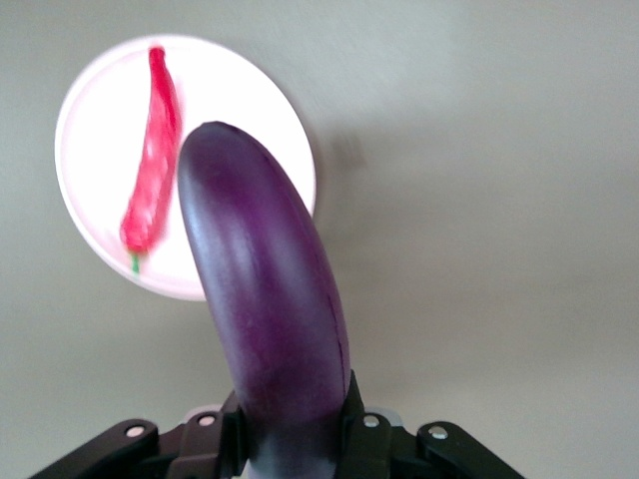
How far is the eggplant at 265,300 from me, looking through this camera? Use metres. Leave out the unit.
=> 0.095
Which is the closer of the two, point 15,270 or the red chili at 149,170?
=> red chili at 149,170
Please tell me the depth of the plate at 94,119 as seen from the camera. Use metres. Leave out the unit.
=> 0.293
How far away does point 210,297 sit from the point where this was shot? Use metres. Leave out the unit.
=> 0.101
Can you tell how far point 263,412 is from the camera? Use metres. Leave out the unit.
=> 0.110
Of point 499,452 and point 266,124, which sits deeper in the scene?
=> point 499,452
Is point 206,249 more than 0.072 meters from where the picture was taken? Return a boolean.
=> true
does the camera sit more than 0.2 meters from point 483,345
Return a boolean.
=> true
